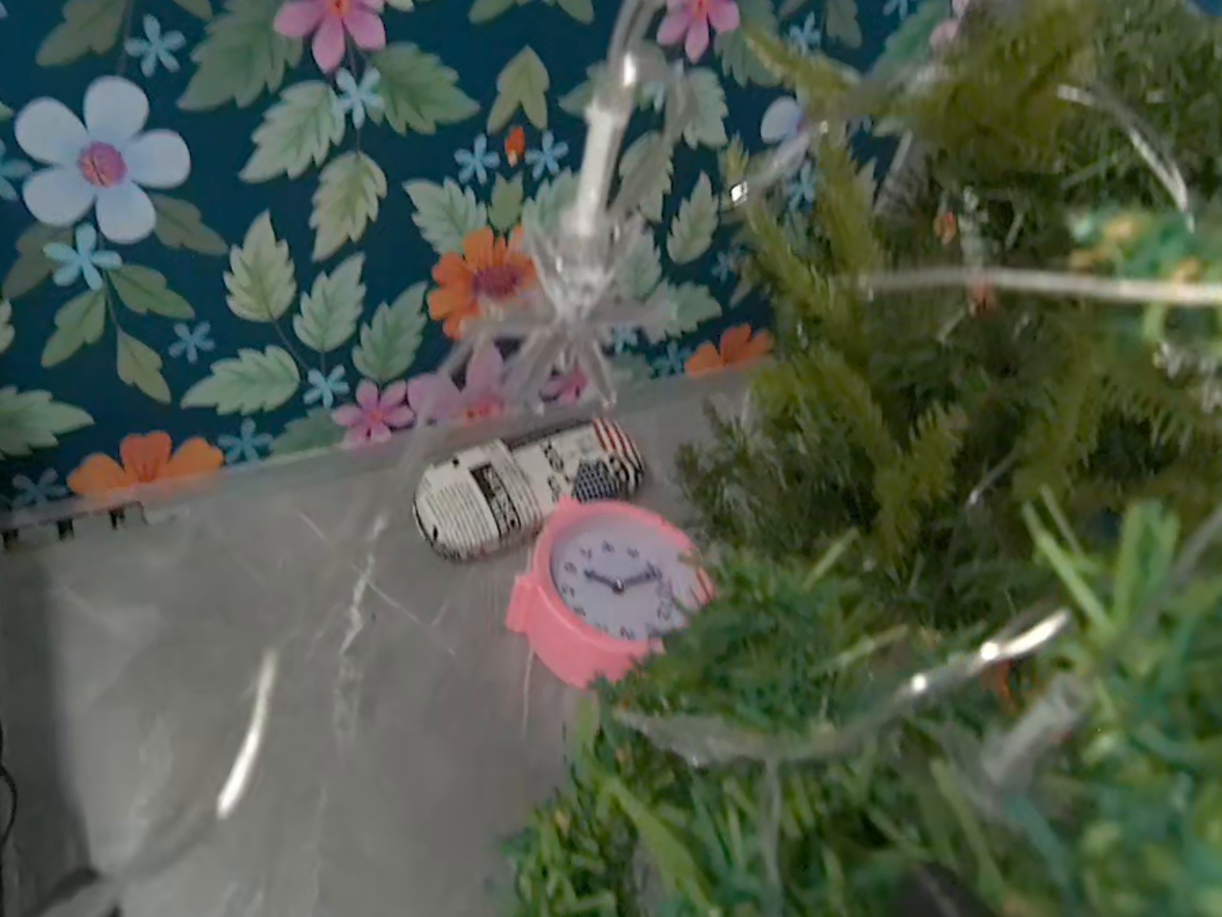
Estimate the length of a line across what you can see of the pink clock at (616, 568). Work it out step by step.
Physical span ≈ 11.2 cm
Opposite edges: (533, 647), (666, 521)
Span in the image = √((666 - 533)² + (647 - 521)²) = 183 px
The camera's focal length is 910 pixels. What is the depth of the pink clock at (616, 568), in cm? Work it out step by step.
Depth = focal length × physical span / span in the image = 910 × 11.2 / 183 = 55.7 cm
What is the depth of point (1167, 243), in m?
0.104
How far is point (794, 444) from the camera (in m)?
0.325
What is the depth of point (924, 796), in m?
0.121
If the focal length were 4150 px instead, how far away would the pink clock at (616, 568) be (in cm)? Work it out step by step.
Depth = focal length × physical span / span in the image = 4150 × 11.2 / 183 = 254.0 cm
